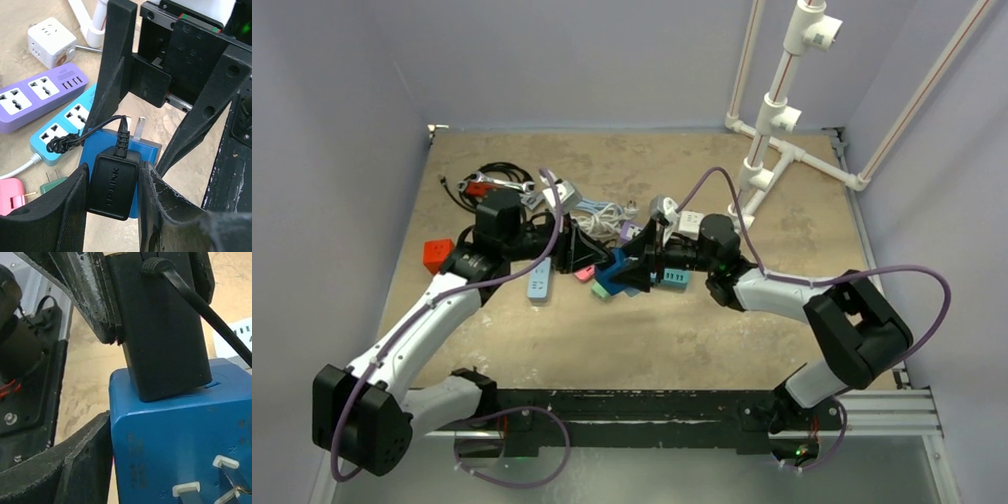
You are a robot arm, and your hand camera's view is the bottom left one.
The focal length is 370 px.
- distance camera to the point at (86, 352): 19 inches.
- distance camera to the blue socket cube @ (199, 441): 5 inches.
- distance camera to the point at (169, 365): 5 inches.
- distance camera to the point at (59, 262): 5 inches.
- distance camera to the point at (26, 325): 19 inches.
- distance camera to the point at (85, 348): 19 inches.
